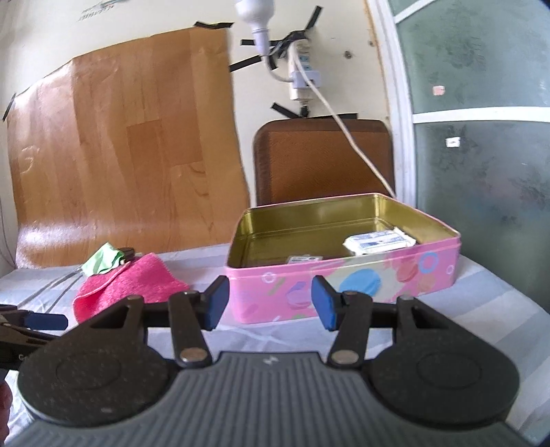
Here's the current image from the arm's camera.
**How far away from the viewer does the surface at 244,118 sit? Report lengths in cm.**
55.5cm

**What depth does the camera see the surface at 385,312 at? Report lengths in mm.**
83mm

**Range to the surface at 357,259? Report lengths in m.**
0.250m

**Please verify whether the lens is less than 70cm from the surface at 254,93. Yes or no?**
Yes

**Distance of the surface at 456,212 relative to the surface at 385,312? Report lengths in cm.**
49.6cm

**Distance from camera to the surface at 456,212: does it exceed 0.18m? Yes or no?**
Yes

